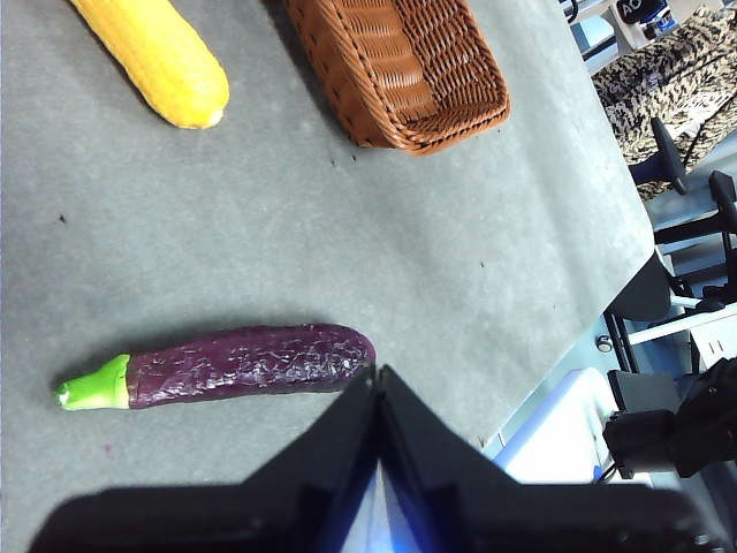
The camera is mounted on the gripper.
1. Which is farther out, the point at x=214, y=106 or the point at x=553, y=433?
The point at x=553, y=433.
2. Find the corn and give the pixel. Answer not visible if you can't see it.
x=162, y=59
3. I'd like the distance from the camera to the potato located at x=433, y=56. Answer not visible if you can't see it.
not visible
4. Find an eggplant and give the pixel. Answer not visible if you can't see it.
x=248, y=364
